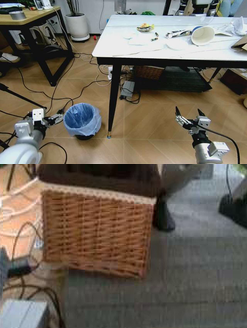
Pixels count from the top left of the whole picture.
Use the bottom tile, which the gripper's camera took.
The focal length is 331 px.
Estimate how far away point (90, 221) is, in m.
0.877
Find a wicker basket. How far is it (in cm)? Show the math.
Pixel: (97, 215)
Edge pixels: (42, 224), (150, 237)
Size in pixels = sqrt((150 - 42)**2 + (237 - 224)**2) = 109 px
Actual size ~ 29.2 cm
Distance = focal length * actual size / size in pixels = 331 * 29.2 / 109 = 88.7 cm
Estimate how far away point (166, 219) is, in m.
1.157
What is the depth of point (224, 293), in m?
0.899
